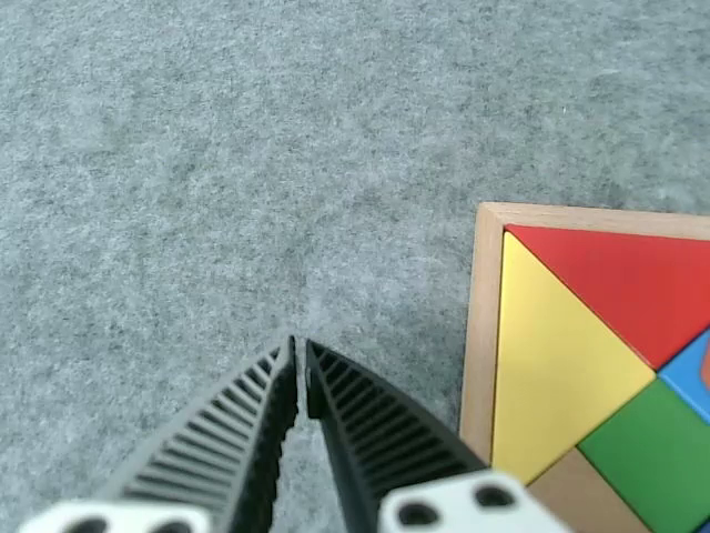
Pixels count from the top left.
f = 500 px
Point 439,441 from point 333,142, distance, in cm?
Answer: 16.7
What distance is point 327,322 from the camera at, in cm?
Answer: 19.5
Range to point 439,441, in cm?
Answer: 9.1
Give me the depth of point 699,501. (Unit: cm)
Answer: 14.6
Quick check: how far is point 591,241 from point 203,184, in cm?
Answer: 16.5
depth of point 564,106 relative to point 591,241, how much more
(Unit: cm)
Answer: 3.8
How much distance separates the camera from point 203,184, in cm?
Answer: 23.0
